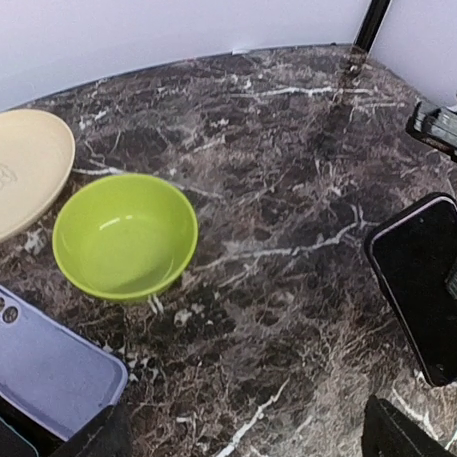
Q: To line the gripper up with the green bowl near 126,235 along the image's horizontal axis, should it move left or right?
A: left
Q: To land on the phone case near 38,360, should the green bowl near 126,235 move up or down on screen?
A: down
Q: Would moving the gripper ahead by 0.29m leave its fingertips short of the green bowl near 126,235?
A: no
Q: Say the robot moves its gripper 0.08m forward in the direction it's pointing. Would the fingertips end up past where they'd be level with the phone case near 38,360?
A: no
